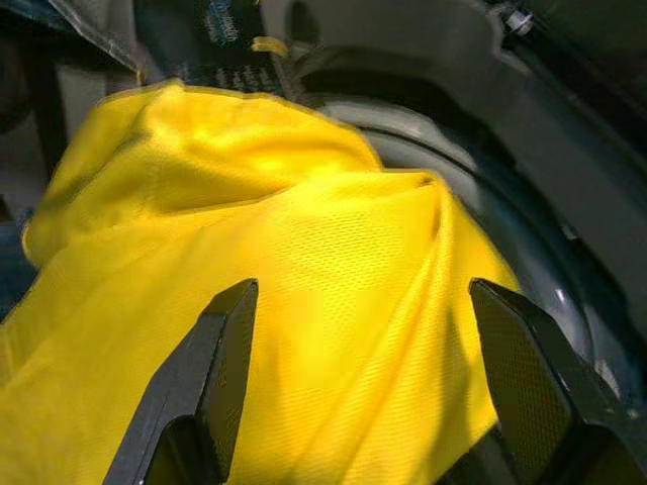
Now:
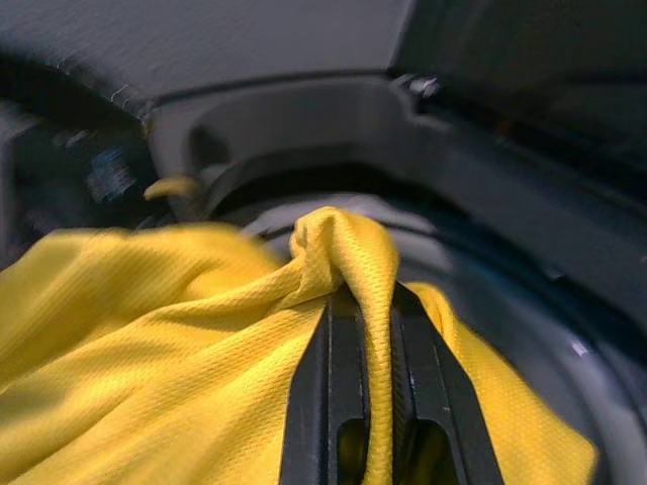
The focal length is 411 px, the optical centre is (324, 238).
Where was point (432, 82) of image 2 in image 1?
[528, 19]
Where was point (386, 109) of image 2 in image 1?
[476, 36]
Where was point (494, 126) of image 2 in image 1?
[574, 83]
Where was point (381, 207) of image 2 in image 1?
[435, 132]
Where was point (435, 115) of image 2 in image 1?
[521, 56]
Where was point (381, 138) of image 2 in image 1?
[460, 65]
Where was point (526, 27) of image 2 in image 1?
out of view
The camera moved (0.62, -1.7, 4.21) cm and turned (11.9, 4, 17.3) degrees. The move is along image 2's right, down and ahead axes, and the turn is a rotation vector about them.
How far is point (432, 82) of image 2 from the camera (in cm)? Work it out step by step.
Same point in image 1: (528, 19)
Lens distortion: small
Without the rotation = (528, 19) rotated by (-11.9, -4, -17.3) degrees = (424, 82)
Parallax in x = 424 - 432 = -8 px, too small to triangulate
Estimated depth ≈ 41.1 cm
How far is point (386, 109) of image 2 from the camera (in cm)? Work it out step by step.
Same point in image 1: (476, 36)
Lens distortion: small
Without the rotation = (476, 36) rotated by (-11.9, -4, -17.3) degrees = (386, 107)
Parallax in y = 107 - 109 = -2 px, too small to triangulate
Estimated depth ≈ 41.4 cm
